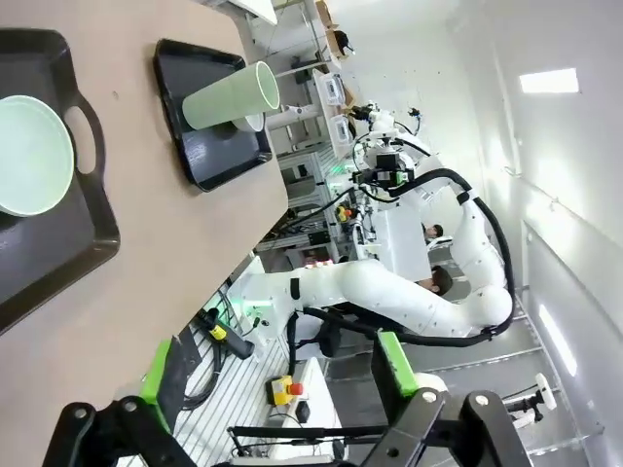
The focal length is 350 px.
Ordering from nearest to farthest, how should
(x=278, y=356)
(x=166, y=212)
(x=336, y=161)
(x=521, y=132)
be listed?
(x=166, y=212) → (x=278, y=356) → (x=336, y=161) → (x=521, y=132)

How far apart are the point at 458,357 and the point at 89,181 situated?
3703 mm

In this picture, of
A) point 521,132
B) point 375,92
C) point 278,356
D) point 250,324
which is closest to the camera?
point 250,324

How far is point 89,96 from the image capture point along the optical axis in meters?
0.378

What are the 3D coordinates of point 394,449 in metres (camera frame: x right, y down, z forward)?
(0.022, 0.051, 0.075)

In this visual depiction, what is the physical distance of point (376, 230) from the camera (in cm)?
251.9

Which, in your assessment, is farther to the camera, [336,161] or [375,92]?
[375,92]

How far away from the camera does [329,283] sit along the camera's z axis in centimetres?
90.2

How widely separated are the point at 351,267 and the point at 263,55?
332.2 cm

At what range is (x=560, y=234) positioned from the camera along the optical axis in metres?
2.543

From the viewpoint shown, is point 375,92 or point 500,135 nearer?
point 500,135

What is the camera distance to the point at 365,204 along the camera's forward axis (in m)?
2.698

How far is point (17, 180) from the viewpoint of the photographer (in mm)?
247

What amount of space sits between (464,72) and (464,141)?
93.2 centimetres

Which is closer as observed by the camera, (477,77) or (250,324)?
(250,324)

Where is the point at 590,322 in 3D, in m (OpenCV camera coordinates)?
(2.271, 0.646, 2.094)

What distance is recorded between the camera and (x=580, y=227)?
2173 millimetres

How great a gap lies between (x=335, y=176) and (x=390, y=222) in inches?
21.07

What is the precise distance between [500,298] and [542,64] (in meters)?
2.592

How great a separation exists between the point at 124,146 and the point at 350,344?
11.291 feet

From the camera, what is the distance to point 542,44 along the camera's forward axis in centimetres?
206.6

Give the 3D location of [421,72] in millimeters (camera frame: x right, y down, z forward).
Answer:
(1518, -2194, 4068)

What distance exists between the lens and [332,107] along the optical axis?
2147 millimetres
